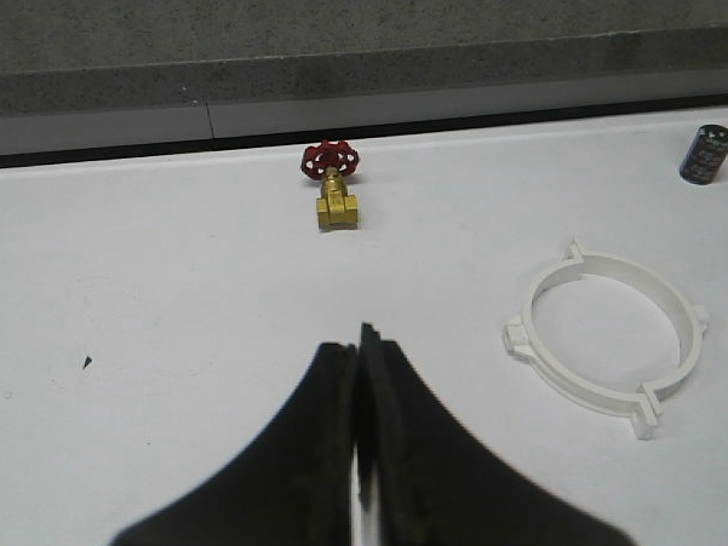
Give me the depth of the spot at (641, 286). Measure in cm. The spot at (641, 286) sits about 45.7 centimeters away.
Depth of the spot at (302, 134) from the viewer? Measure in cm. The spot at (302, 134) sits about 58.1 centimeters away.
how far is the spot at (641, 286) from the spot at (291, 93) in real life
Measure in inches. roughly 13.3 inches
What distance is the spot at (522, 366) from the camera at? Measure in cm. That's 41.7 centimeters.
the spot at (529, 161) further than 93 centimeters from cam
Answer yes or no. No
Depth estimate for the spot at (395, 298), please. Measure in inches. The camera is 17.9 inches from the spot at (395, 298).
